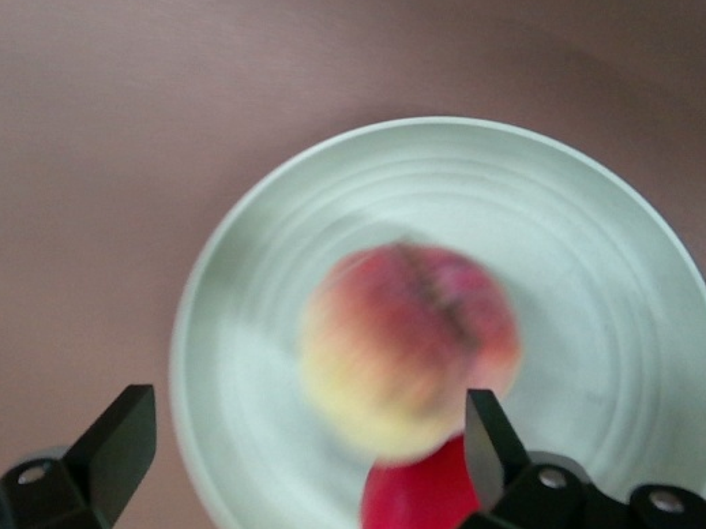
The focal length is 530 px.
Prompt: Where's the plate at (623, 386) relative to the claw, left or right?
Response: Right.

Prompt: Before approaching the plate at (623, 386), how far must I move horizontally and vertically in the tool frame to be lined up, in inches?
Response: 5.2 in to the right / 1.1 in down.

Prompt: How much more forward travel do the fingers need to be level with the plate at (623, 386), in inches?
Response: About 2.5 in.

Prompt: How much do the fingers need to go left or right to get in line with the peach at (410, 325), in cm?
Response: 3.3 cm to the right.

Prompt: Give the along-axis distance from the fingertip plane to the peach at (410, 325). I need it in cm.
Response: About 3.0 cm.

